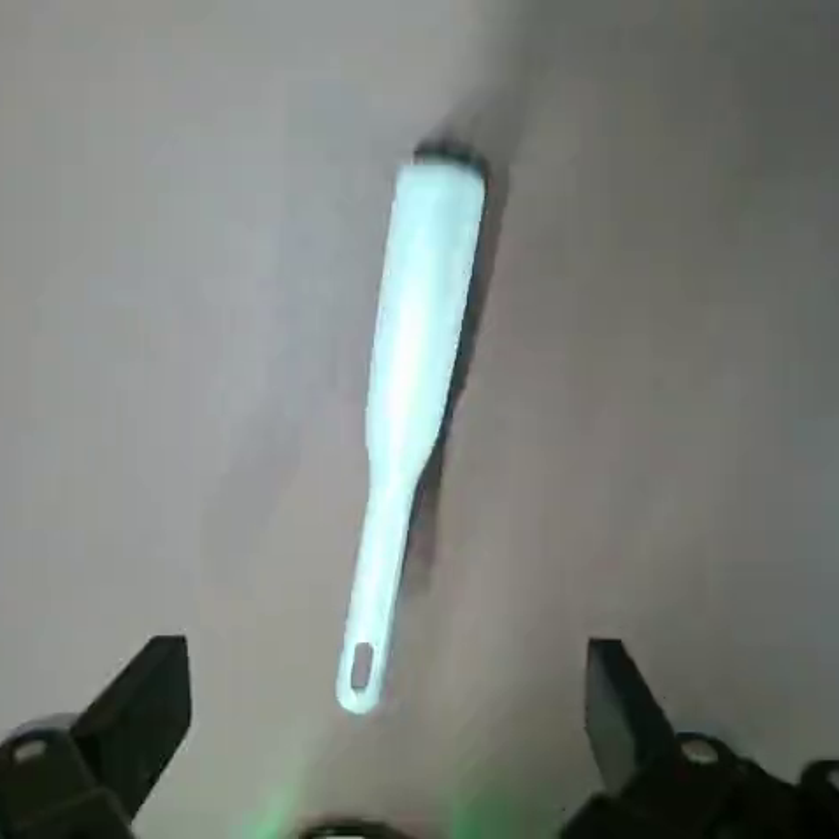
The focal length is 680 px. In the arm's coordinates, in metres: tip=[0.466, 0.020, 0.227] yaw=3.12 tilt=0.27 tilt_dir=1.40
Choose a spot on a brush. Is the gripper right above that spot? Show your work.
Brush: pixel (416, 348)
Where the gripper would land: (432, 385)
Gap right in the image: about -0.007 m
Gap up in the image: about 0.019 m
Image right, in the arm's axes = (cos(yaw), sin(yaw)) = (cos(3.12), sin(3.12)) = (-1.000, 0.022)
Image up, in the arm's axes = (-sin(yaw), cos(yaw)) = (-0.022, -1.000)
Move = gap right * image right + gap up * image up = -0.007 * (-1.000, 0.022) + 0.019 * (-0.022, -1.000) = (0.007, -0.019) m
Goal = tip + move = (0.466, 0.020) + (0.007, -0.019) = (0.473, 0.001) m
Length of the move = sqrt(0.007^2 + (-0.019)^2) = 0.02025 m
Lined up (within 0.02 m)? 0.02025 >= 0.02, so no
